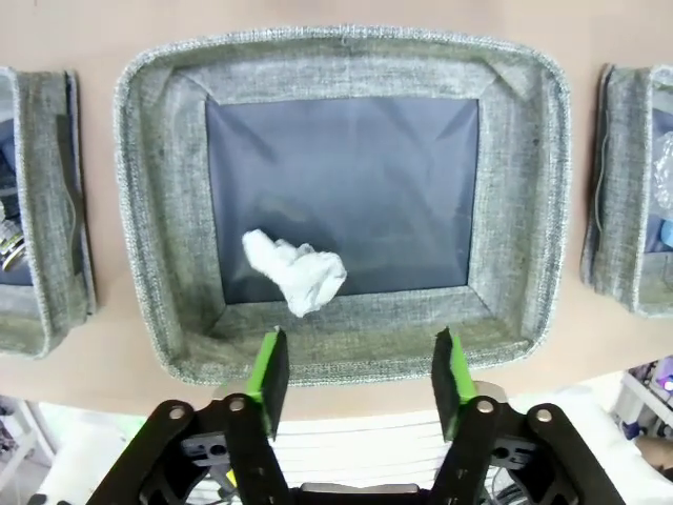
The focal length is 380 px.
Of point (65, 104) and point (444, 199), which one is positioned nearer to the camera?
point (65, 104)

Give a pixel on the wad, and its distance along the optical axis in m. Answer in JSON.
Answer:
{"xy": [294, 270], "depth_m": 0.275}

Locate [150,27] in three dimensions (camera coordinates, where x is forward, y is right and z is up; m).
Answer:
(0.236, -0.139, 0.181)

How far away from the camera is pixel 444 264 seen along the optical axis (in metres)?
0.33

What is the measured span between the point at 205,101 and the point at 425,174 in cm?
18.4

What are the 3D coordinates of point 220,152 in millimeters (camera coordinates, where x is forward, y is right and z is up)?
(274, -83, 83)

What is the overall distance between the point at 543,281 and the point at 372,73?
0.20 m

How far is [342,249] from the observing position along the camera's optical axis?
314mm

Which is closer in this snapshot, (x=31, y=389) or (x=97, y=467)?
(x=31, y=389)

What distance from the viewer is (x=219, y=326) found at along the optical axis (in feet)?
0.99

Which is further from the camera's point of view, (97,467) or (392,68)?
(97,467)

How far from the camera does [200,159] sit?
0.27 m

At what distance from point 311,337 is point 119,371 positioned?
0.608ft

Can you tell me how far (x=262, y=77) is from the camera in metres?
0.25

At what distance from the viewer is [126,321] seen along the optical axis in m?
0.30

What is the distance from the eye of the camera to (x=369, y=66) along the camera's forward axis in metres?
0.25

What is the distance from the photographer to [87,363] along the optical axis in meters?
0.30

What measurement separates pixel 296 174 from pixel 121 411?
0.28 m
